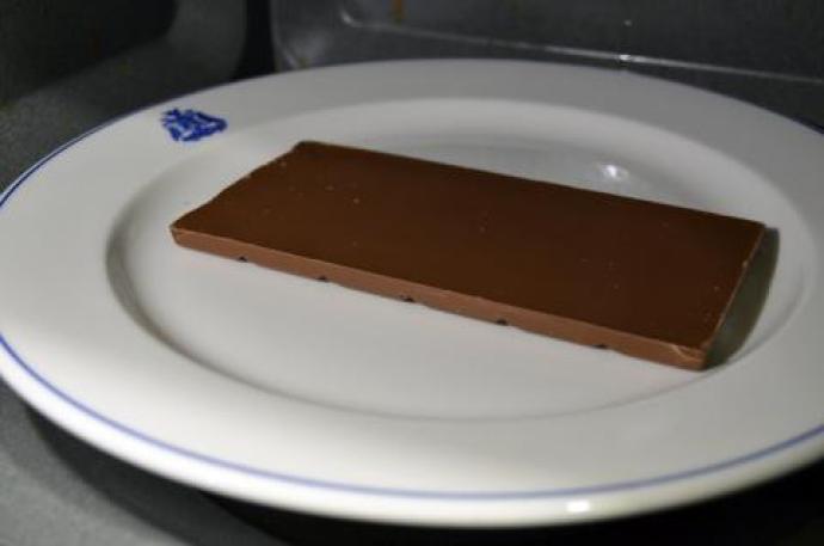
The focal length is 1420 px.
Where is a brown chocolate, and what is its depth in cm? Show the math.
Location: (487, 247)
Edges: (186, 214), (736, 286)
Span in the image = √((736 − 186)² + (286 − 214)²) = 555 px
Actual span ≈ 14.8 cm
Distance = focal length × actual span ÷ span in the image = 1420 × 14.8 ÷ 555 = 37.9 cm
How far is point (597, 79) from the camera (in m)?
0.480
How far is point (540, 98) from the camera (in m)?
0.469
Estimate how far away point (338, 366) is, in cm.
35.2
